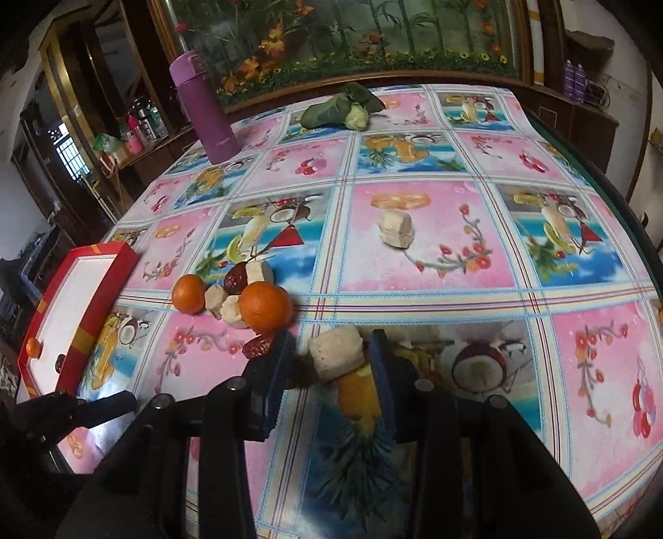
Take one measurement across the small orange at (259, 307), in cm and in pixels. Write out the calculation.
Actual span ≈ 3.0 cm
Edges: (241, 316), (288, 295)
Span in pixels = √((288 - 241)² + (316 - 295)²) = 51 px
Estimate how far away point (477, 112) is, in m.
0.315
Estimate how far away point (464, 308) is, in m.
0.134
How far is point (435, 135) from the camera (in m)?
0.288
